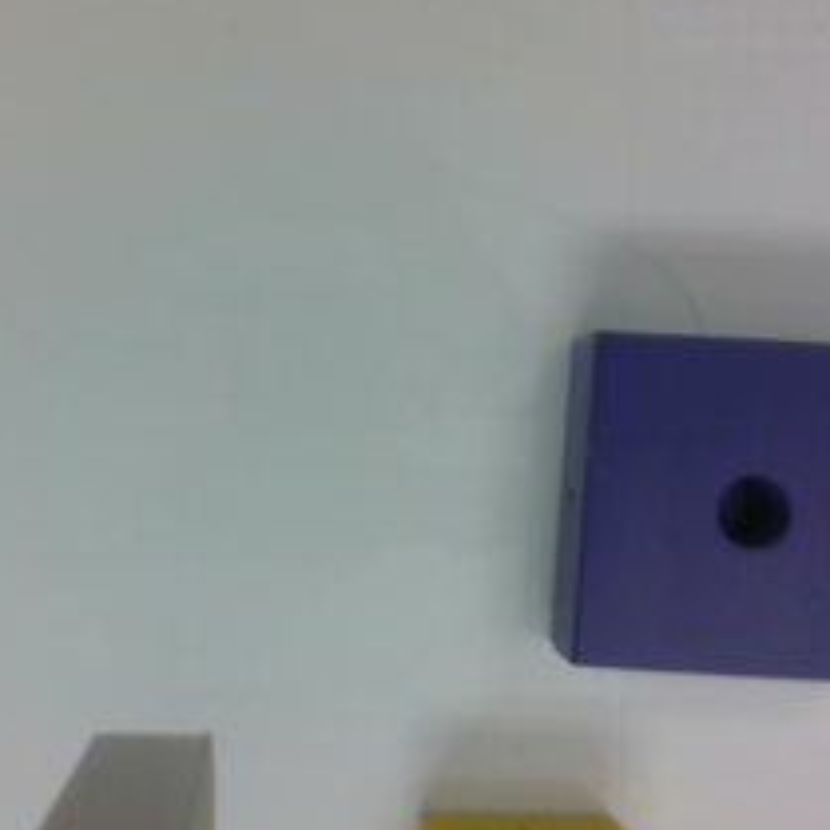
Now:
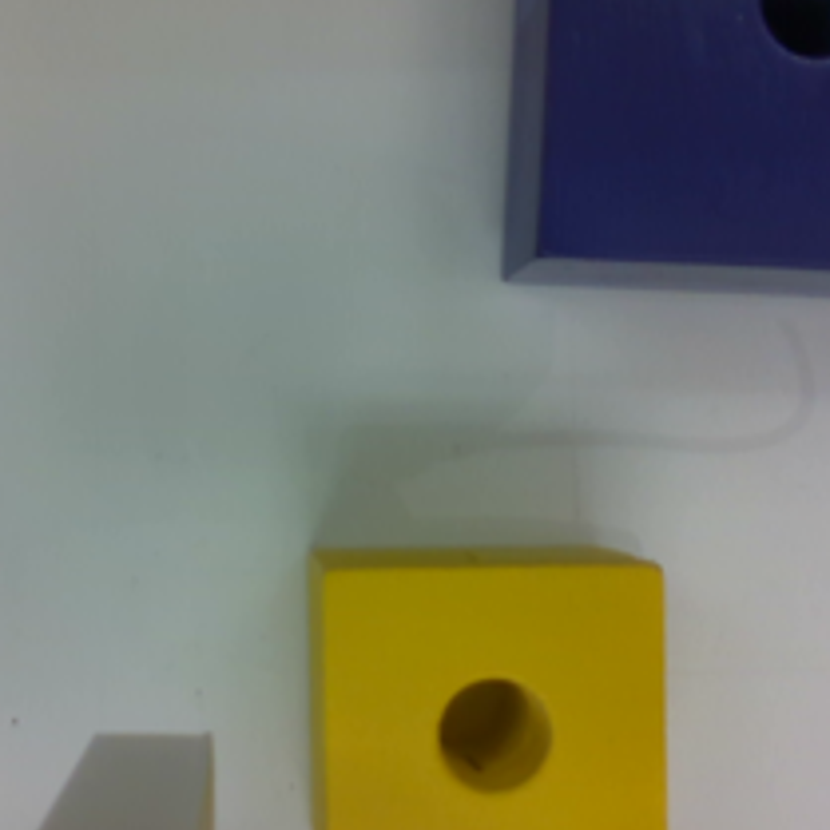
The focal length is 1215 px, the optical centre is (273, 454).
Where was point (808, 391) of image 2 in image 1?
[755, 717]
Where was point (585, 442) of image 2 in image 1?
[606, 745]
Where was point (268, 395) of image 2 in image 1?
[399, 707]
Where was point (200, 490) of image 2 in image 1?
[354, 767]
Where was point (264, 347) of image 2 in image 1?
[397, 677]
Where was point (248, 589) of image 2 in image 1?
out of view
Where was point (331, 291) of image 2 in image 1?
[442, 643]
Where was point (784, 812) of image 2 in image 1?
out of view
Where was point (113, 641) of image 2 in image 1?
out of view
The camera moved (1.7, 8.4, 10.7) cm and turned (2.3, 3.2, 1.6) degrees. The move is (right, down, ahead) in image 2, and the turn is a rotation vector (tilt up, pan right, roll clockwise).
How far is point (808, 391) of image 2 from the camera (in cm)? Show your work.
Same point in image 1: (755, 717)
Lens distortion: small
Corrected for the turn = (755, 717) rotated by (-2.3, -3.2, -1.6) degrees = (690, 750)
Parallax in y = 750 - 391 = 359 px
Pixels from centre = 750 - 454 = 296 px
Depth = (focal length * move down - pixels from centre * move ahead) / parallax = (1215 * 8.4 - 296 * 10.7) / 359 = (10206 - 3167.2) / 359 = 7038.8 / 359 = 19.6 cm
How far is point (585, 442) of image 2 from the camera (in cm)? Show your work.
Same point in image 1: (606, 745)
Lens distortion: small
Corrected for the turn = (606, 745) rotated by (-2.3, -3.2, -1.6) degrees = (546, 784)
Parallax in y = 784 - 442 = 342 px
Pixels from centre = 784 - 454 = 330 px
Depth = (focal length * move down - pixels from centre * move ahead) / parallax = (1215 * 8.4 - 330 * 10.7) / 342 = (10206 - 3531) / 342 = 6675 / 342 = 19.5 cm
